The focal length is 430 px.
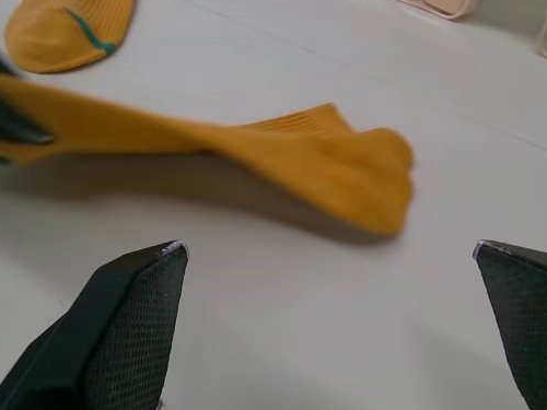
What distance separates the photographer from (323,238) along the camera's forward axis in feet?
0.577

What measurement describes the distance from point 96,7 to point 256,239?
22.2 cm

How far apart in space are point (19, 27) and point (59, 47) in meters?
0.037

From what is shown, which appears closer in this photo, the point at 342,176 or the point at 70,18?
the point at 342,176

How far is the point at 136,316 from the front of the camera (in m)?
0.072

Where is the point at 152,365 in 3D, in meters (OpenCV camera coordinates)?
(-0.022, 0.029, 0.078)

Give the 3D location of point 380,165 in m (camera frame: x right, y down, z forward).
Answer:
(0.051, -0.018, 0.201)

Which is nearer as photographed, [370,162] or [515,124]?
[370,162]

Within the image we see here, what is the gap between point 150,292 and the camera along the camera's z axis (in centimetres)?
8.0

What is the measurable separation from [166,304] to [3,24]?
286 millimetres

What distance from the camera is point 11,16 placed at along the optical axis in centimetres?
29.1

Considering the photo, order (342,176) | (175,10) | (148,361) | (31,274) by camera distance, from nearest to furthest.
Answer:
1. (148,361)
2. (31,274)
3. (342,176)
4. (175,10)

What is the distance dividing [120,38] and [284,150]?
155 millimetres

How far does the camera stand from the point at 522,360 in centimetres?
7.9

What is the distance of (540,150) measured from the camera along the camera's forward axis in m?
0.232

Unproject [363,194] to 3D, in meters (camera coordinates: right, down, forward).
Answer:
(0.039, -0.004, 0.183)

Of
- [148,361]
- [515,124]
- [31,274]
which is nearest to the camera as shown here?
[148,361]

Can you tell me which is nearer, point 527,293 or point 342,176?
point 527,293

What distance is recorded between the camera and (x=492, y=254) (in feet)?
0.304

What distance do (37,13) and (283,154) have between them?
19.6 centimetres

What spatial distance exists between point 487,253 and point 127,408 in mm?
80

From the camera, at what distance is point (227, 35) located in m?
0.297

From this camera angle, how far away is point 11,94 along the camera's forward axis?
0.151 m
